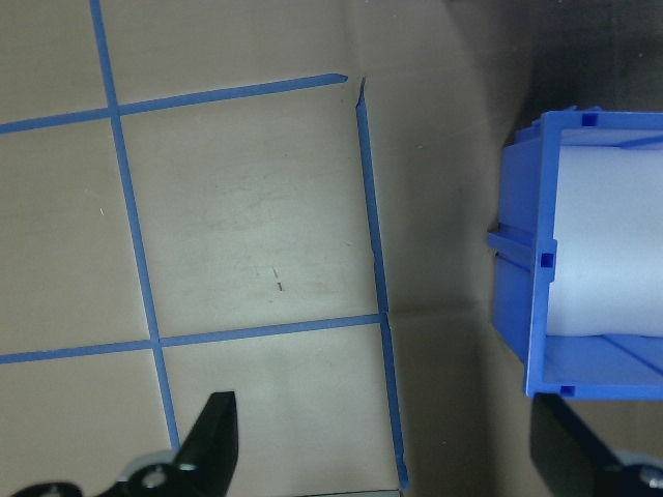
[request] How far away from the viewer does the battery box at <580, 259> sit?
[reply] roughly 44.0 cm
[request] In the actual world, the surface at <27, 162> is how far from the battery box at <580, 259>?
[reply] roughly 54.2 cm
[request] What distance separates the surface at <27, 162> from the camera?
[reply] roughly 47.6 cm
